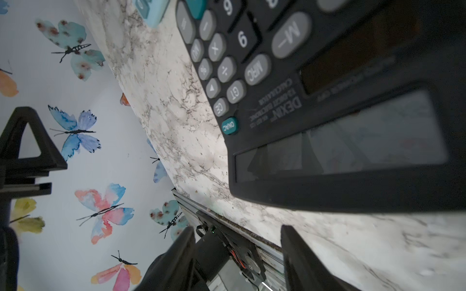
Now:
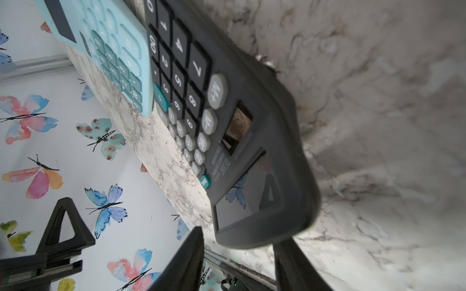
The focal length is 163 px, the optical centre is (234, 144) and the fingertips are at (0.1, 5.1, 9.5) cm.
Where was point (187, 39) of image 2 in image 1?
out of view
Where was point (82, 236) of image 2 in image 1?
[50, 157]
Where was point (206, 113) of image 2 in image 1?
[295, 20]
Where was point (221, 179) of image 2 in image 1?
[266, 125]
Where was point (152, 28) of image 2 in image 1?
out of view
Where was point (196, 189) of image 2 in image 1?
[194, 135]
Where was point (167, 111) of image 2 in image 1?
[199, 18]
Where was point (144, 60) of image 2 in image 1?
out of view
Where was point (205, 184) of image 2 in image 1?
[229, 129]
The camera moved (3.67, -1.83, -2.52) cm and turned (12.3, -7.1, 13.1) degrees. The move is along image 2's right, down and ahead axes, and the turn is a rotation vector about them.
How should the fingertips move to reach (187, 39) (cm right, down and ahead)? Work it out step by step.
Match in image 1: out of view, so can't triangulate
Depth by eye ~ 7.9 cm
Right of the camera ~ -2.2 cm
Down from the camera ~ -4.8 cm
Offset = (right, down, depth) - fingertips = (-2.2, -4.8, 7.9) - (0.1, 5.1, 9.5) = (-2.3, -9.9, -1.6) cm
Would closing now pinch that exact spot? no
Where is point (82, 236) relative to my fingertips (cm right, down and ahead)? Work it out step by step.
Match in image 1: (50, 157)
Lens distortion: small
With the camera's turn undone = (50, 157) rotated by (-12.3, 7.1, -13.1) degrees = (91, 227)
Parallax in x = 91 - 82 = 9 px, too small to triangulate
Depth by eye ~ 23.3 cm
Right of the camera ~ -21.8 cm
Down from the camera ~ 12.3 cm
Offset = (right, down, depth) - fingertips = (-21.8, 12.3, 23.3) - (0.1, 5.1, 9.5) = (-21.9, 7.2, 13.8) cm
Would closing now pinch that exact spot? no
